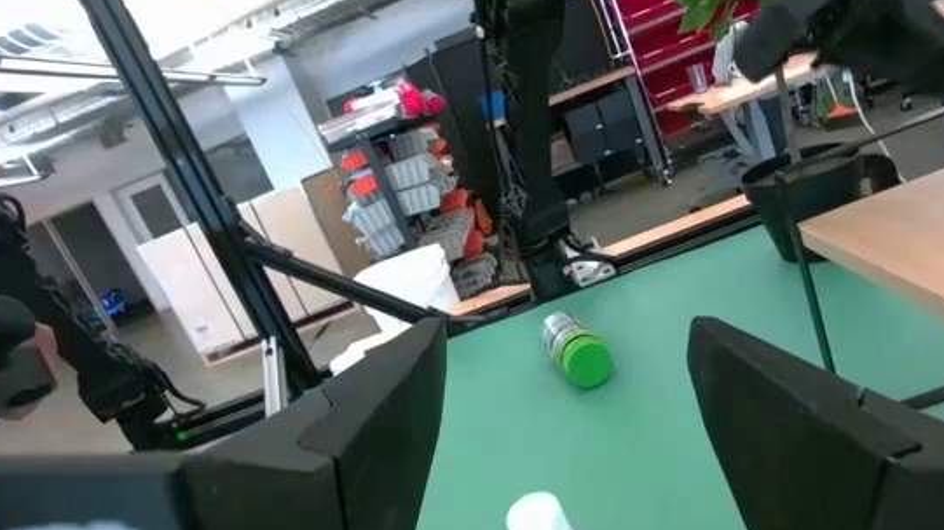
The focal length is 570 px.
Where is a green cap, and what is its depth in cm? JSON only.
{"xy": [585, 361], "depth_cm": 51.6}
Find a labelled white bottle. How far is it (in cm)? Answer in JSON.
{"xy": [547, 516], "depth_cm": 30.5}
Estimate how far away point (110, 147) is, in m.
4.20
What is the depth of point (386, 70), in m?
4.65
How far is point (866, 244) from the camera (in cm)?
27.3
